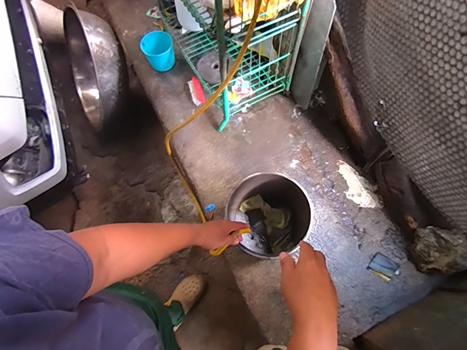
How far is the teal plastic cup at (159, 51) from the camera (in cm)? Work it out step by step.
Opposite edges: (158, 30), (158, 71)
Actual size: about 17.5 cm
Size in pixels = 71 - 30 = 41 px
Focal length: about 280 px
Depth = focal length * actual size / size in pixels = 280 * 17.5 / 41 = 119.5 cm
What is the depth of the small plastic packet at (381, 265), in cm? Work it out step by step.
Opposite edges: (372, 257), (399, 275)
Actual size: about 10.3 cm
Size in pixels = sqrt((399 - 372)^2 + (275 - 257)^2) = 32 px
Depth = focal length * actual size / size in pixels = 280 * 10.3 / 32 = 90.1 cm
